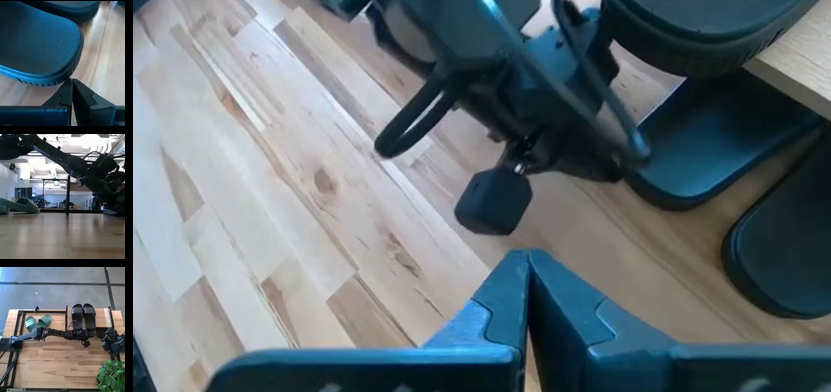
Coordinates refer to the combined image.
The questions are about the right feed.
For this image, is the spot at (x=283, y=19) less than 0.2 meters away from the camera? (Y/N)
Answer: N
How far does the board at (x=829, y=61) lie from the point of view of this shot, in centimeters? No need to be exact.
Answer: 18 centimeters
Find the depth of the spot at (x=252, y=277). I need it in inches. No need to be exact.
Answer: 16 inches
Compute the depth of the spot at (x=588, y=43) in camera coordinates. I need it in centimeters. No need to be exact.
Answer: 27 centimeters
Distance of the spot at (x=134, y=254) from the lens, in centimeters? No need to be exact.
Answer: 45 centimeters
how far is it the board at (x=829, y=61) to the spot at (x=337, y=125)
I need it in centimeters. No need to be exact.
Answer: 41 centimeters
